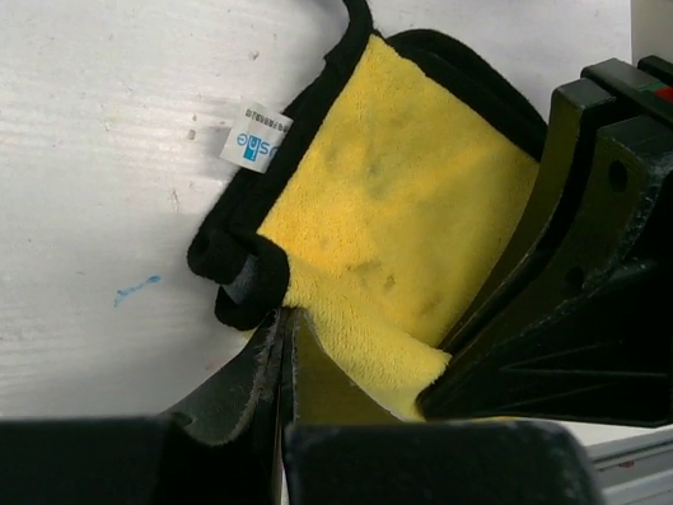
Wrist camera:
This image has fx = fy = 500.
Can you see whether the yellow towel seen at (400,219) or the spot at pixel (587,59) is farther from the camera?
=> The spot at pixel (587,59).
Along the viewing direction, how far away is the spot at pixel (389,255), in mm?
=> 184 mm.
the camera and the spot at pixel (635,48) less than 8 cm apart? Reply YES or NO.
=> NO.
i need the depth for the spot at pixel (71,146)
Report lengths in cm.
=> 14.7 cm.
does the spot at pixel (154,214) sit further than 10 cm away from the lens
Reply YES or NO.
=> YES.
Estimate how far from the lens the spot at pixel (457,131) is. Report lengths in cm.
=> 19.6 cm.
